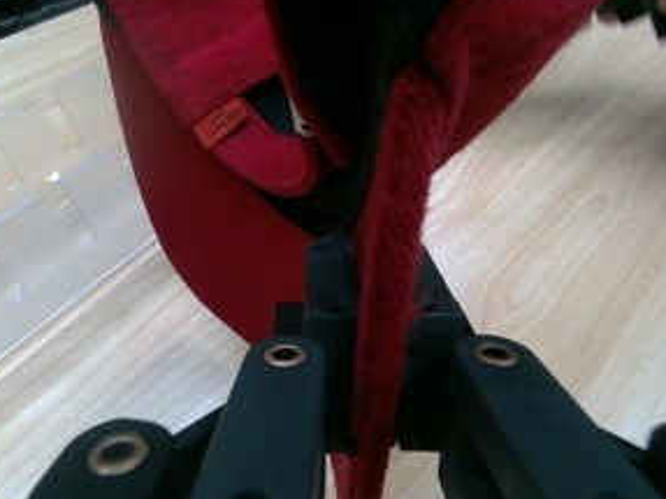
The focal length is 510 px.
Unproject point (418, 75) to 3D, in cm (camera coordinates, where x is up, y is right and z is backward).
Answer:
(2.2, 1.1, -6.4)

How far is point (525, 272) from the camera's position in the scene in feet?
1.063

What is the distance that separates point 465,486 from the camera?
75mm

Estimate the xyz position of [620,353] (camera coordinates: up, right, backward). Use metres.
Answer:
(-0.057, 0.156, -0.280)

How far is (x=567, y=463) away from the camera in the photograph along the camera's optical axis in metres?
0.054

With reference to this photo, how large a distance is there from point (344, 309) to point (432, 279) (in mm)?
20

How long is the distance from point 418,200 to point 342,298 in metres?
0.025

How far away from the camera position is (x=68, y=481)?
0.052 m

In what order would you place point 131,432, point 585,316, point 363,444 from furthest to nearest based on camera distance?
point 585,316 > point 363,444 > point 131,432

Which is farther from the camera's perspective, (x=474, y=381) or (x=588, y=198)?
(x=588, y=198)

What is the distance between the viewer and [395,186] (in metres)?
0.068

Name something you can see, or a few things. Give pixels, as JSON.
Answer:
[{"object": "small orange-red label", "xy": [221, 119]}, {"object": "cap", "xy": [214, 186]}]

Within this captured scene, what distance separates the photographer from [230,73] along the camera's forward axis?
150mm

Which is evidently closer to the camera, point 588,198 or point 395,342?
point 395,342

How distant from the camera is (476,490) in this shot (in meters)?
0.073

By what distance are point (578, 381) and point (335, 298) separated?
0.757 ft

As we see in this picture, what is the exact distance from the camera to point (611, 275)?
1.044 feet

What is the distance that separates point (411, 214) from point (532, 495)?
3.6cm
